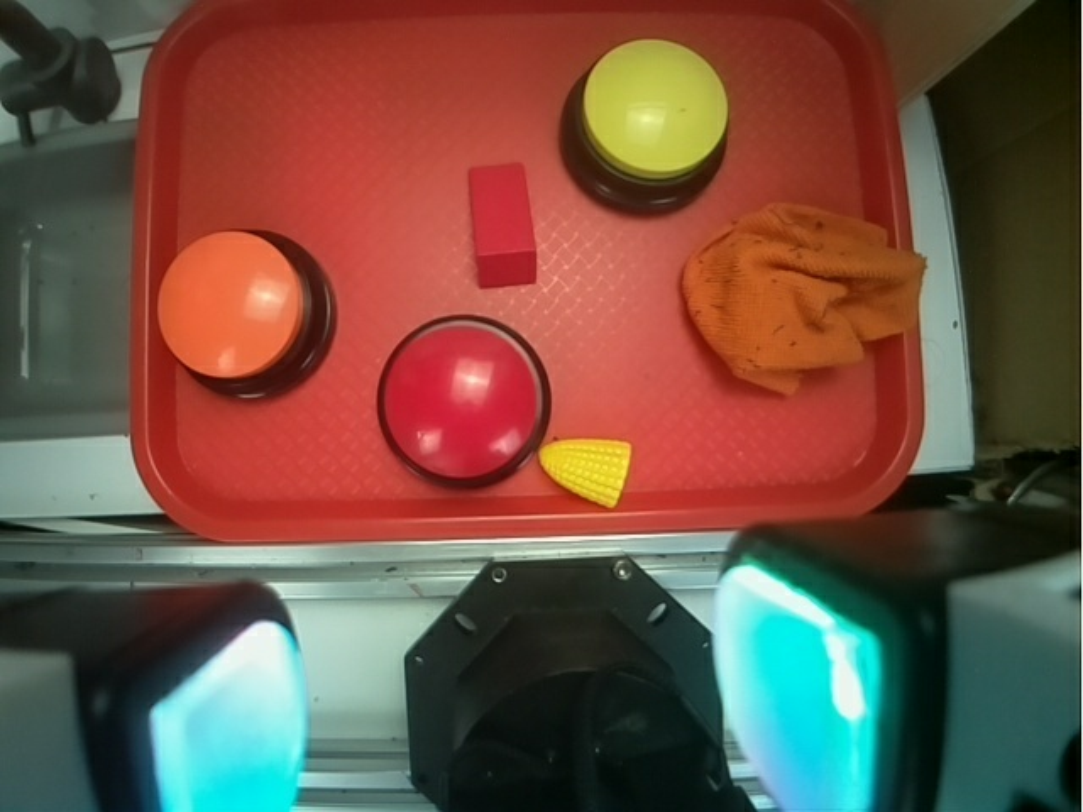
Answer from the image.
Pushing the yellow button at (652, 112) in a straight line until it touches the orange button at (232, 305): which way does the yellow button at (652, 112) travel in the camera's view, right or left?
Left.

Tapping the red button at (459, 396) on its left side as the camera sees it: will that move the red button at (459, 396) away from the orange button at (232, 305)?
Yes.

If you listed the objects in the order a Hebrew reader scans a line, which comes first, the yellow button at (652, 112) or the red button at (459, 396)?
The yellow button.

